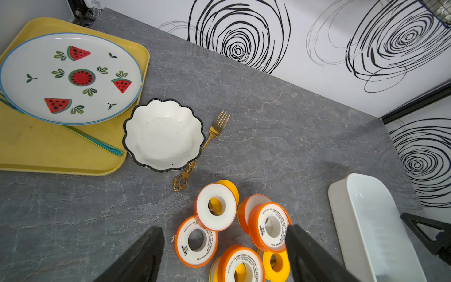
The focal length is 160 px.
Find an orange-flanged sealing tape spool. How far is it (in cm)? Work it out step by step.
Position in the image: (195, 259)
Edges: (177, 231), (212, 257)
Span in pixels = √((212 - 177)² + (257 - 231)²) = 44 px
True span ≈ 7.1 cm
Distance = focal length × true span / span in pixels = 160 × 7.1 / 44 = 25.8 cm
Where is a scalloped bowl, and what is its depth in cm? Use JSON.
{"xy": [163, 139], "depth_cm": 31.8}
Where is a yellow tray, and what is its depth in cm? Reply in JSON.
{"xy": [40, 147], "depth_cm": 25.0}
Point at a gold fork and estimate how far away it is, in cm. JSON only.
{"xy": [180, 180], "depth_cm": 30.7}
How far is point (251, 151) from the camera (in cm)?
39.5
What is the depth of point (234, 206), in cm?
27.4
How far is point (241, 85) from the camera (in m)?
0.480
